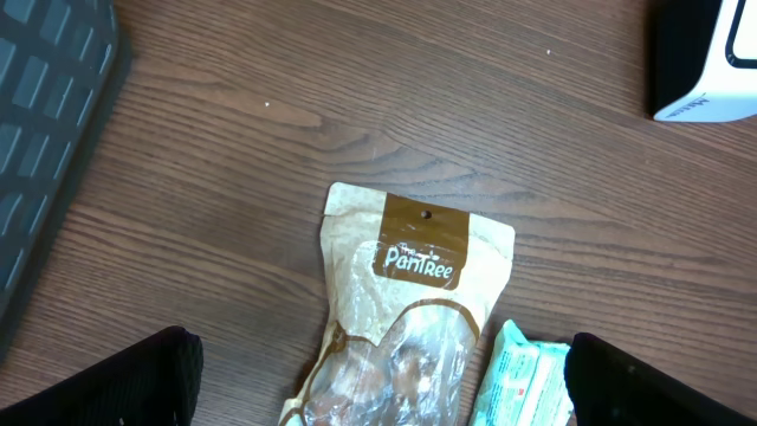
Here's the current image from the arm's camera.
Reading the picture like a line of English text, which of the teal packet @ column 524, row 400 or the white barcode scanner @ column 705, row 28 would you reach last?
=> the white barcode scanner
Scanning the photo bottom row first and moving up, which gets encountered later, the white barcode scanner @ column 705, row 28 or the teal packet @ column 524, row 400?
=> the white barcode scanner
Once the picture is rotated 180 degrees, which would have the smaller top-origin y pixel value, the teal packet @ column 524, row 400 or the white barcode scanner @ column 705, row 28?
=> the teal packet
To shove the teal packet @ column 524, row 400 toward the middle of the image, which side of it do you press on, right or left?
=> right
